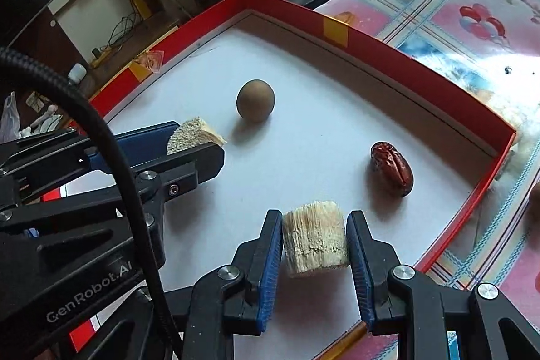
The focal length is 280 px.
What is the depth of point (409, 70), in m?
0.156
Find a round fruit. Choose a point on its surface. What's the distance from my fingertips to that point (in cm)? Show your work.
Where the fingertips would meet: pixel (312, 226), depth: about 12.9 cm
Round fruit: pixel (255, 100), depth: about 16.3 cm
Forward = object depth - fingertip depth = 16.3 - 12.9 = 3.4 cm
Right of the fingertips: about -3.4 cm
Down from the fingertips: about -6.6 cm
Straight-line distance = sqrt(forward^2 + right^2 + down^2) = sqrt(3.4^2 + (-3.4)^2 + (-6.6)^2) = 8.2 cm
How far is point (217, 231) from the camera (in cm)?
14.1
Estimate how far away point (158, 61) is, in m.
0.214
